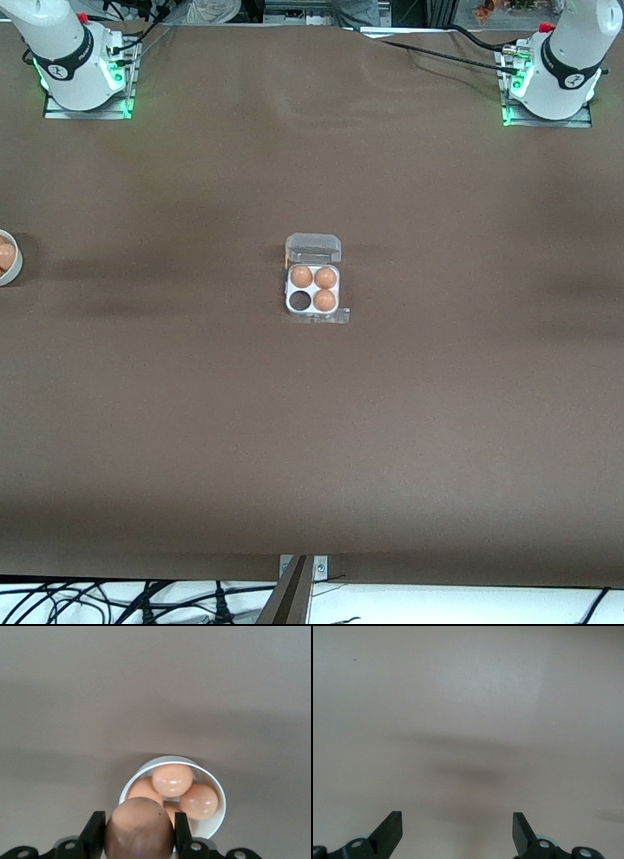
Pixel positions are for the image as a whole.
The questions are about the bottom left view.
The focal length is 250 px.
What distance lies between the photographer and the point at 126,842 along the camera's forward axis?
13.7 cm

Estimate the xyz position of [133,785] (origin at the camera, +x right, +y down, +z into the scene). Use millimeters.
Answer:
(-26, 50, 287)

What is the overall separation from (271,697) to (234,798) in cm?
13.6

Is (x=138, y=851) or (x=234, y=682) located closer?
(x=138, y=851)

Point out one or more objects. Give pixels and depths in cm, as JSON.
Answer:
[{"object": "brown egg", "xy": [139, 838], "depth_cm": 13.7}]

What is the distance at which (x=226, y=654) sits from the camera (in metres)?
0.26

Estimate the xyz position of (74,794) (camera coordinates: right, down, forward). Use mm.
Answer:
(-103, 67, 316)

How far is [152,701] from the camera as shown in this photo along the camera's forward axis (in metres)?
0.28

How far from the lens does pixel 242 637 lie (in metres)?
0.26

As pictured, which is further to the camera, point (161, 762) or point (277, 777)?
point (277, 777)

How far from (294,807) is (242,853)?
10.70 inches

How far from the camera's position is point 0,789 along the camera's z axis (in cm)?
31.0

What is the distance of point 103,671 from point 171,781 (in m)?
0.14

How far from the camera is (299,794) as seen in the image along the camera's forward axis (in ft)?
1.06

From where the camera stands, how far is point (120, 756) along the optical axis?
0.981 ft

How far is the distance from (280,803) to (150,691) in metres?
0.23

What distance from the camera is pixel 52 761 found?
0.982ft

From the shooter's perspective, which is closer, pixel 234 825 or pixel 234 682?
pixel 234 682
